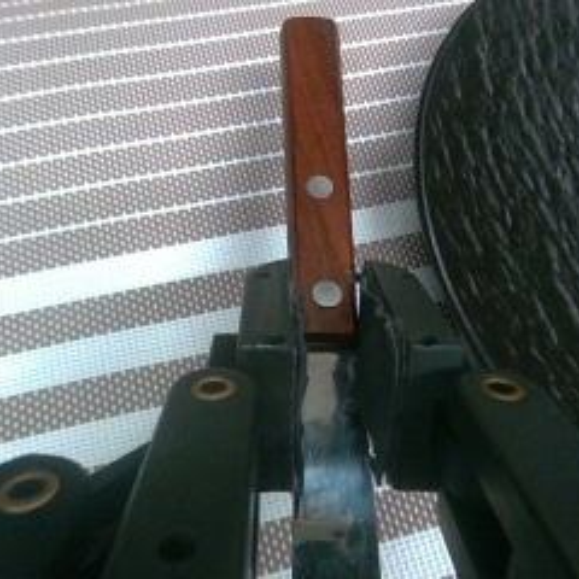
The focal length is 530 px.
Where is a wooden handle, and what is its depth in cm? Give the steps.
Pixel: (322, 247)
Opposite edges: (288, 183), (348, 179)
Span in pixels = sqrt((348 - 288)**2 + (183 - 179)**2) = 60 px
Physical span ~ 1.2 cm
Distance from the camera = focal length * physical span / span in pixels = 530 * 1.2 / 60 = 10.6 cm
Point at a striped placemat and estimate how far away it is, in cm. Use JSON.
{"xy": [119, 92], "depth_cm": 17.3}
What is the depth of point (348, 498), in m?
0.083
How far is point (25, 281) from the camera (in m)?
0.148
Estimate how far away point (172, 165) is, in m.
0.164
